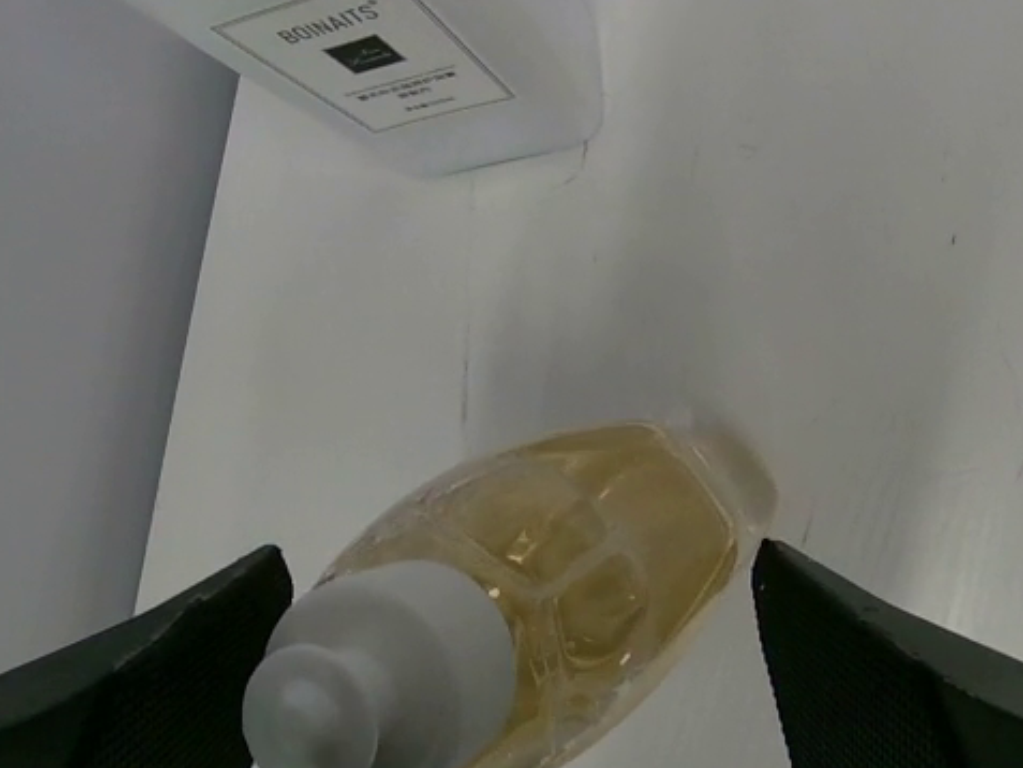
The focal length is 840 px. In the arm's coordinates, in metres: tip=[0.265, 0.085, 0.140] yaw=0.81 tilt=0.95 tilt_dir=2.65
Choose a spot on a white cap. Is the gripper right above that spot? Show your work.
White cap: pixel (382, 683)
Where the gripper would land: (520, 558)
Gap right in the image ≈ 0.011 m (measured in the arm's xy plane; from this camera angle, the point appears left of the landing spot)
Gap up in the image ≈ -0.006 m
Image right, in the arm's axes = (cos(yaw), sin(yaw)) = (cos(0.81), sin(0.81)) = (0.689, 0.724)
Image up, in the arm's axes = (-sin(yaw), cos(yaw)) = (-0.724, 0.689)
Move = gap right × image right + gap up × image up = 0.011 × (0.689, 0.724) + (-0.006) × (-0.724, 0.689) = (0.012, 0.004) m
Target = tip + move = (0.265, 0.085) + (0.012, 0.004) = (0.277, 0.089) m
Distance to move = √(0.012² + 0.004²) = 0.013 m
Lined up (within 0.02 m)? 0.013 < 0.02, so yes
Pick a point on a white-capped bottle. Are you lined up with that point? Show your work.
White-capped bottle: pixel (445, 50)
Where the gripper would land: (520, 558)
Gap right in the image ≈ -0.034 m
Gap up in the image ≈ 0.118 m
Image right, in the arm's axes = (cos(yaw), sin(yaw)) = (cos(0.81), sin(0.81)) = (0.689, 0.724)
Image up, in the arm's axes = (-sin(yaw), cos(yaw)) = (-0.724, 0.689)
Move = gap right × image right + gap up × image up = -0.034 × (0.689, 0.724) + 0.118 × (-0.724, 0.689) = (-0.109, 0.057) m
Target = tip + move = (0.265, 0.085) + (-0.109, 0.057) = (0.156, 0.142) m
Distance to move = √((-0.109)² + 0.057²) = 0.123 m
Lined up (within 0.02 m)? 0.123 ≥ 0.02, so no
